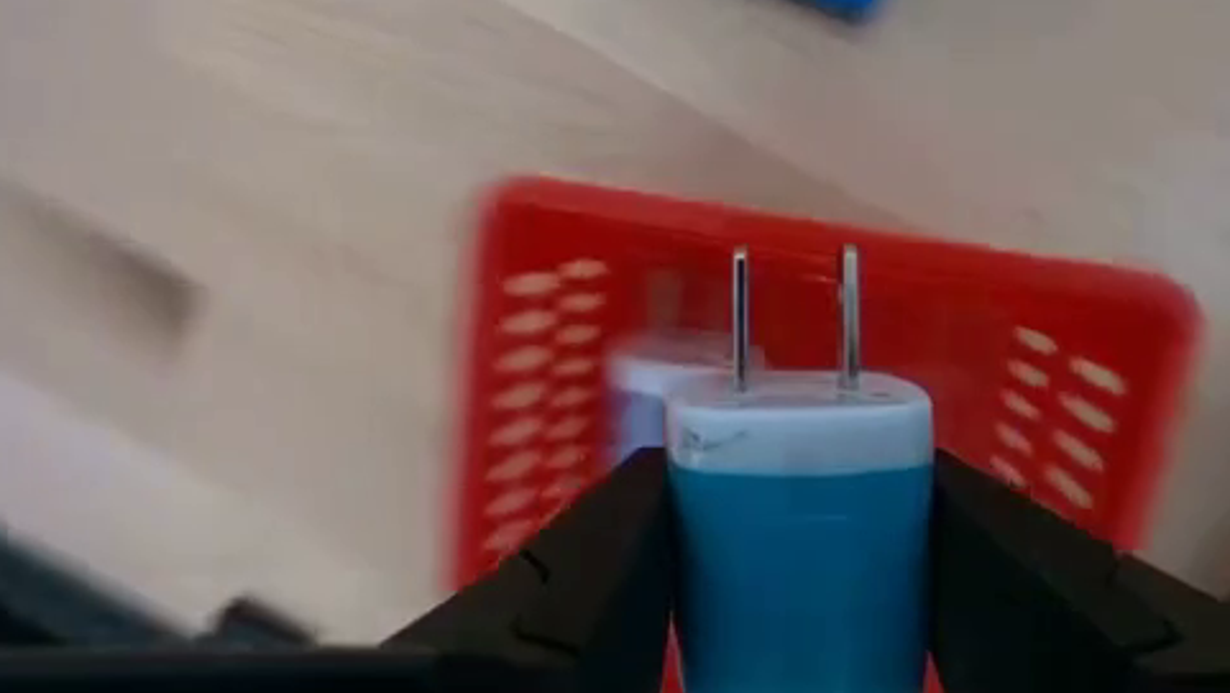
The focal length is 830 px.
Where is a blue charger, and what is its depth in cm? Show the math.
Location: (801, 448)
Endpoints: (673, 485), (929, 485)
Apparent size = 929 - 673 = 256 px
True size ≈ 2.7 cm
Distance from the camera = focal length * true size / apparent size = 830 * 2.7 / 256 = 8.8 cm
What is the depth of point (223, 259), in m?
0.20
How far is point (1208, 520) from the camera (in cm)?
18.9
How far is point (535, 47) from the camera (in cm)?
18.2
